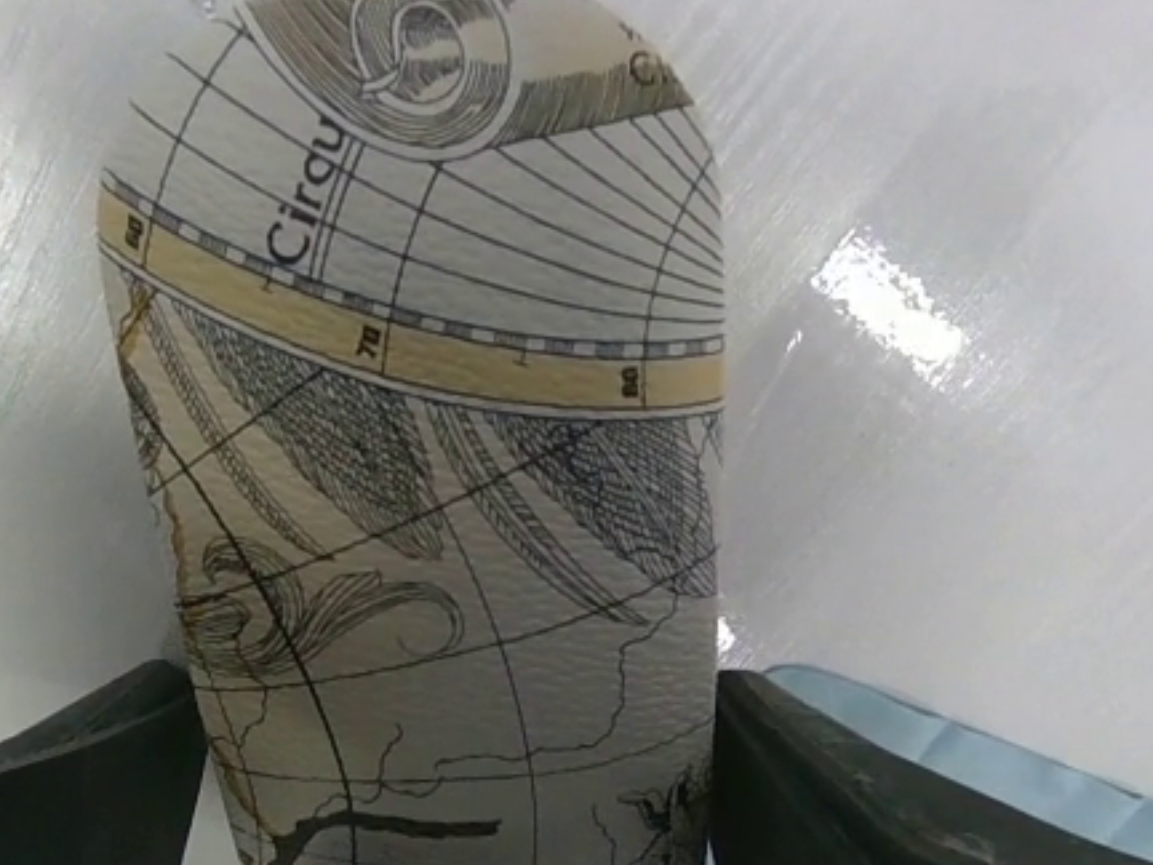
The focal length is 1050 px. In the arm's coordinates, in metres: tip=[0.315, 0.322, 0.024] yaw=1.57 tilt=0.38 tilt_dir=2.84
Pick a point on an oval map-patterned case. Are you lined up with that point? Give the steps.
Oval map-patterned case: at (407, 220)
Going straight down, the gripper lands at: (445, 678)
Gap right in the picture: about -0.006 m
Gap up in the picture: about 0.068 m
Picture right, in the arm's axes = (cos(yaw), sin(yaw)) = (cos(1.57), sin(1.57)) = (0.001, 1.000)
Picture up, in the arm's axes = (-sin(yaw), cos(yaw)) = (-1.000, 0.001)
Move = gap right * picture right + gap up * picture up = -0.006 * (0.001, 1.000) + 0.068 * (-1.000, 0.001) = (-0.068, -0.006) m
New position = tip + move = (0.315, 0.322) + (-0.068, -0.006) = (0.247, 0.316) m
Distance to move = sqrt((-0.068)^2 + (-0.006)^2) = 0.068 m
Lined up (within 0.02 m)? 0.068 >= 0.02, so no
